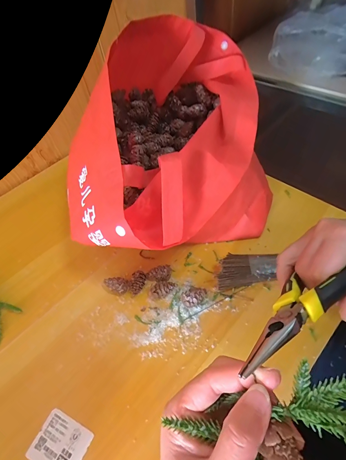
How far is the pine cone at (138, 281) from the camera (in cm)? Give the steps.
Edge pixels: (141, 271), (133, 295)
Real span ≈ 3.7 cm
Span in the image = √((141 - 133)² + (295 - 271)²) = 25 px
Focal length ≈ 270 px
Distance = focal length × real span / span in the image = 270 × 3.7 / 25 = 40.0 cm
